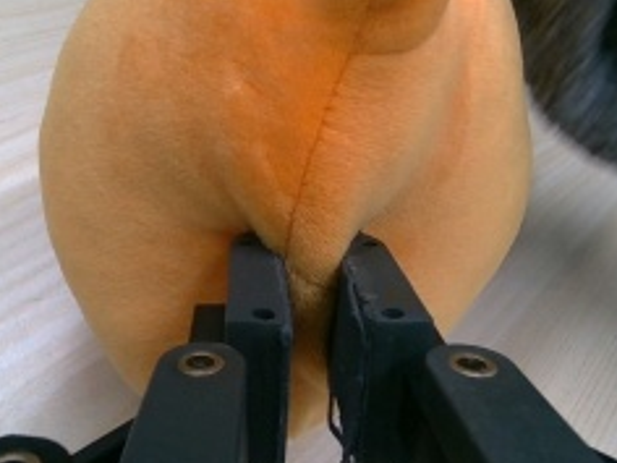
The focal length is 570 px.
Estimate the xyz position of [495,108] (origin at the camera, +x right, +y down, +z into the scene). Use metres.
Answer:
(0.032, -0.021, 0.103)

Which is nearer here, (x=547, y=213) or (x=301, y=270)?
(x=301, y=270)

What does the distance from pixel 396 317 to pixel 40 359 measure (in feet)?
0.394

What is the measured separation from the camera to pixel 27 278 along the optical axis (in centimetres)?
17.1

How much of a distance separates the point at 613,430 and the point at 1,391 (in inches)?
7.96

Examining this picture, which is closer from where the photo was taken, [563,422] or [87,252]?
[563,422]

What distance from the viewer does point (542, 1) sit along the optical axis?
173mm

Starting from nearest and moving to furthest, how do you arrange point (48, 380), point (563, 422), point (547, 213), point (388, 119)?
1. point (563, 422)
2. point (388, 119)
3. point (48, 380)
4. point (547, 213)

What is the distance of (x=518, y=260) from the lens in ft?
0.832

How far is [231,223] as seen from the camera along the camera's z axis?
3.76 inches

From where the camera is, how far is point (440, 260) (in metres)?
0.113

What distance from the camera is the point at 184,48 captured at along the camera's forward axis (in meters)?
0.085

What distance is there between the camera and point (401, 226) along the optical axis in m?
0.103

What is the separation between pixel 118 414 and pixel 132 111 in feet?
0.325

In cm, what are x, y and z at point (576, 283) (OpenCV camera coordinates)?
(11.4, 2.3, 25.5)

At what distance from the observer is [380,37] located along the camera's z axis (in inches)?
3.19

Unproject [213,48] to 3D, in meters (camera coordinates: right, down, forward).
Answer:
(-0.014, -0.027, 0.084)

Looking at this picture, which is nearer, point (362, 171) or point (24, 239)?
point (362, 171)

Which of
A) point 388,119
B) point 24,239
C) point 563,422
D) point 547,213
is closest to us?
point 563,422

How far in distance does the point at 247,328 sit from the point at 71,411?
99 mm

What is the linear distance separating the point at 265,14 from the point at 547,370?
0.184 meters

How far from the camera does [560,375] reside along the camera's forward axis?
217 mm
